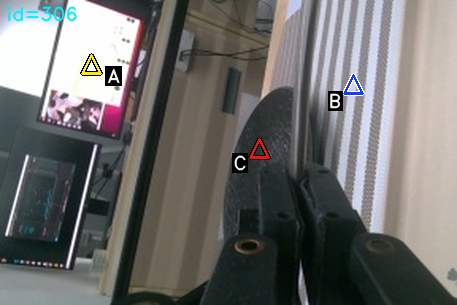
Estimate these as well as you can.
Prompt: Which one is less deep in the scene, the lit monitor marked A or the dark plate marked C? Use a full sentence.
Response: Of the lit monitor marked A and the dark plate marked C, the shallower in depth is the dark plate.

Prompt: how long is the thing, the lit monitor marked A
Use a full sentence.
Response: The actual length of the lit monitor marked A is close to 58.3 cm.

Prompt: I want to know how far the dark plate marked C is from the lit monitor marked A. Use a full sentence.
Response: Measured in 3D, the distance from the dark plate marked C to the lit monitor marked A is 146.8 cm.

